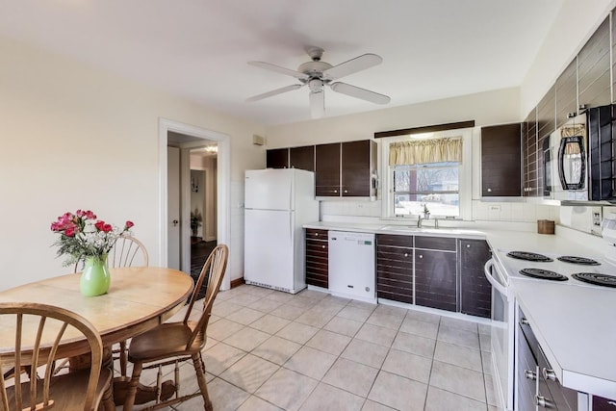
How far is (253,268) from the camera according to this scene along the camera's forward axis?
4004mm

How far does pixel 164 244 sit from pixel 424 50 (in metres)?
3.27

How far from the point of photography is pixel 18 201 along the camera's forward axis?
2.11 metres

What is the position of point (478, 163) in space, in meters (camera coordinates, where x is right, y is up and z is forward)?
(2.06, 0.51, 3.26)

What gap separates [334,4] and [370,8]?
24cm

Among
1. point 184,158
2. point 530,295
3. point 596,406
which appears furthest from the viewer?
point 184,158

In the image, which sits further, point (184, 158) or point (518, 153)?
point (184, 158)

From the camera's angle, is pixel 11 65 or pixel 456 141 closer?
pixel 11 65

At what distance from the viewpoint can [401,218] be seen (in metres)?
3.76

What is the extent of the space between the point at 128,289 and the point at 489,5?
2.90m

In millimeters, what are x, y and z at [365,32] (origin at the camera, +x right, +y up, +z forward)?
(432, 1306, 2041)

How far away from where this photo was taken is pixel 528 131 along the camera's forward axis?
7.95 ft

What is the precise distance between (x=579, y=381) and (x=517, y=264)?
1213mm

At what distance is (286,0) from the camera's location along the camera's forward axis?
171 centimetres

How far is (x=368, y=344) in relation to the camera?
2.46 metres

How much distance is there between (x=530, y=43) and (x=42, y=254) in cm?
434

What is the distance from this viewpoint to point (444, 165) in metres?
3.53

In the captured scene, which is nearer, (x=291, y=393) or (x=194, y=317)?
(x=291, y=393)

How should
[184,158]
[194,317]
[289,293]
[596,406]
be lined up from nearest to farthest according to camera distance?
1. [596,406]
2. [194,317]
3. [289,293]
4. [184,158]

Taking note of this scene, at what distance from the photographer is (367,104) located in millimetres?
3613

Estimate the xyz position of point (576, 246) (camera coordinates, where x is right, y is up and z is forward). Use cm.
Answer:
(212, -33, 214)

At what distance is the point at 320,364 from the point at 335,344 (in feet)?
1.10

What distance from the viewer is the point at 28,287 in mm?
1639
